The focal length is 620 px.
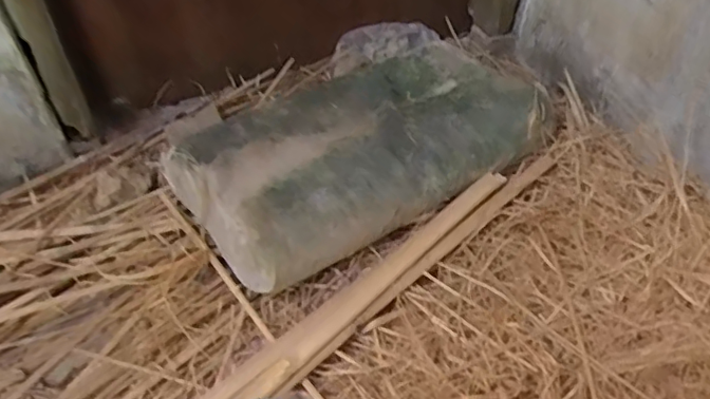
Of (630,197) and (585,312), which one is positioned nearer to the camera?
(585,312)

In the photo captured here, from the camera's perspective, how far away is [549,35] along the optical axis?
1.215 meters

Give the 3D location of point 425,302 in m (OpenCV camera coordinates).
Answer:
(0.102, 0.149, 0.898)

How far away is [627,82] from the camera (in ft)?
3.431

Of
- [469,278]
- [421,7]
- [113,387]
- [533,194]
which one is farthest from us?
[421,7]

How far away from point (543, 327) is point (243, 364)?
40.7 cm

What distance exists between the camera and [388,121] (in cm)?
100.8

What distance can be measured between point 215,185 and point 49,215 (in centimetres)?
30.6

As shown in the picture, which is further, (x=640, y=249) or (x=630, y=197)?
(x=630, y=197)

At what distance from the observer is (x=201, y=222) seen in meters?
0.983

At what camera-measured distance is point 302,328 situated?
0.855 m

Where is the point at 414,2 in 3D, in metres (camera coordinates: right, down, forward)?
(0.121, -0.400, 1.256)

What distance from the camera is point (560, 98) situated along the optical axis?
121.4 cm

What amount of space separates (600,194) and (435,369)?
422mm

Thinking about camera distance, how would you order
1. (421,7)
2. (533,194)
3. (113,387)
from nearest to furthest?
1. (113,387)
2. (533,194)
3. (421,7)

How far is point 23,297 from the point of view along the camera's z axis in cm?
86.1

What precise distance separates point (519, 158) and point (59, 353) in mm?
759

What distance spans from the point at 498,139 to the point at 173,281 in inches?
21.95

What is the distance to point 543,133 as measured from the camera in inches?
41.94

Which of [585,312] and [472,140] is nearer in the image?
[585,312]

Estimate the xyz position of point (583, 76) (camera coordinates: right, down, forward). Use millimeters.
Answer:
(421, -226, 1139)

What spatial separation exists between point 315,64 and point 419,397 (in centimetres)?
71.5

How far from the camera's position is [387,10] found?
1252 millimetres
